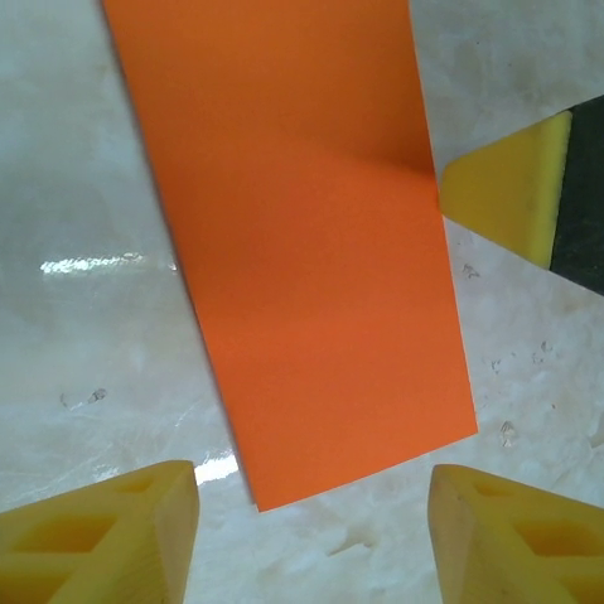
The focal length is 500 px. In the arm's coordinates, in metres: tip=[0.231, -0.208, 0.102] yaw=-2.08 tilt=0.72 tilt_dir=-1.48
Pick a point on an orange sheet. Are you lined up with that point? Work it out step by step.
Orange sheet: at (281, 112)
Spot straight below the gripper: (157, 391)
Gap right in the picture ≈ 0.042 m
Gap up in the picture ≈ 0.097 m
Picture right, in the arm's axes = (cos(yaw), sin(yaw)) = (cos(-2.08), sin(-2.08)) = (-0.487, -0.873)
Picture up, in the arm's axes = (-sin(yaw), cos(yaw)) = (0.873, -0.487)
Move = gap right · picture right + gap up · picture up = 0.042 · (-0.487, -0.873) + 0.097 · (0.873, -0.487) = (0.064, -0.084) m
New position = tip + move = (0.231, -0.208) + (0.064, -0.084) = (0.295, -0.292) m
Distance to move = √(0.064² + (-0.084)²) = 0.106 m
Lined up (within 0.02 m)? 0.106 ≥ 0.02, so no
